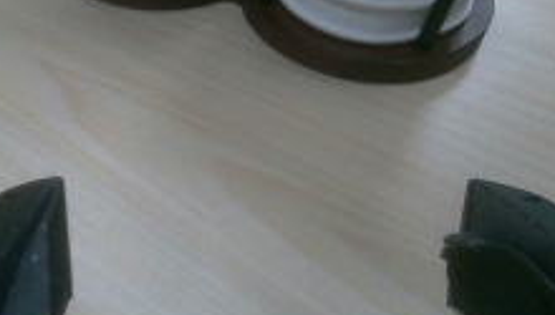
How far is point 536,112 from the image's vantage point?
21.8cm

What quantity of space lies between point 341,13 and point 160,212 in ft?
0.33

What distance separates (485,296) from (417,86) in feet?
0.46

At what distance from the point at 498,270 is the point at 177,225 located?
0.344 feet

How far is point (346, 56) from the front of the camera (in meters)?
0.21

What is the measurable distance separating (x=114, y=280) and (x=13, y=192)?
0.08 metres

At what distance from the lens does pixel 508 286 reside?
88mm

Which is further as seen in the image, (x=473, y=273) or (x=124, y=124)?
(x=124, y=124)

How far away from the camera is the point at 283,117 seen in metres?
0.21

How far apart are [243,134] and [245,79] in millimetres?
29

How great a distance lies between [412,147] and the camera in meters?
0.20

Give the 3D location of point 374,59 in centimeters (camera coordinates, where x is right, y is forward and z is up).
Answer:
(3.6, 21.5, 3.7)

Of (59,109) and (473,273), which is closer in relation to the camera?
(473,273)

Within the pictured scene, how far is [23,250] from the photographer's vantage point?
0.07 meters

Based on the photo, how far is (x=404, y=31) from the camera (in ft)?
0.71

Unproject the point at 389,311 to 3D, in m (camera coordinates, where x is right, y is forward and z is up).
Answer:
(0.031, 0.160, -0.044)

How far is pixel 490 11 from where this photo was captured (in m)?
0.24

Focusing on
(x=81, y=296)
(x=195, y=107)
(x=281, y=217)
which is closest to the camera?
(x=81, y=296)

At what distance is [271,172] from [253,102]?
3.4cm

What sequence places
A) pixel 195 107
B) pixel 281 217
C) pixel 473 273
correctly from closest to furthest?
pixel 473 273
pixel 281 217
pixel 195 107

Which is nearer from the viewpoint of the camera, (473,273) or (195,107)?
(473,273)

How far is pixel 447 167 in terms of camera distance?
0.20 meters

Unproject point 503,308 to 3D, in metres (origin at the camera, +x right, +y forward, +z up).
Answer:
(0.035, 0.089, -0.024)
